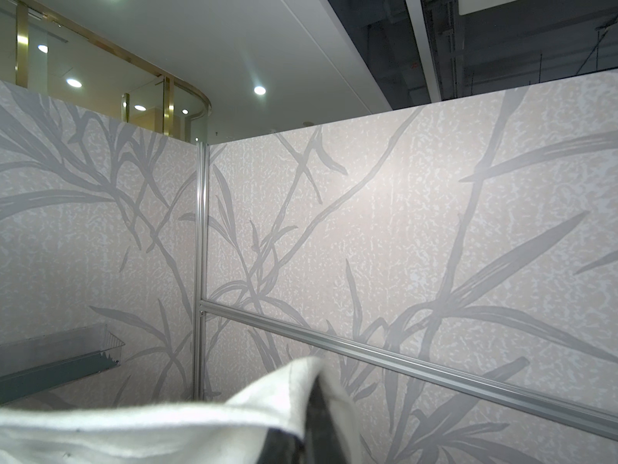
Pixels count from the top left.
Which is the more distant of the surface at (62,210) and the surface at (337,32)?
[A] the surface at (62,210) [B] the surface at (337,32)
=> B
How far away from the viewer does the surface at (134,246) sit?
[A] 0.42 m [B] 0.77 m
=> B
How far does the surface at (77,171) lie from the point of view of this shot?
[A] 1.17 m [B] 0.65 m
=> B
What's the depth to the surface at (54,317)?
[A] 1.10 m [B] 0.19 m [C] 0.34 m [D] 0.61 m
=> D
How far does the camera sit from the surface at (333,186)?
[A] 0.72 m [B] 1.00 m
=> A
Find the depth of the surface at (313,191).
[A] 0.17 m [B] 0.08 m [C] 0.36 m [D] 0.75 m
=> D
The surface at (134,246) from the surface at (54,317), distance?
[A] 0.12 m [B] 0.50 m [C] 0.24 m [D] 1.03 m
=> C
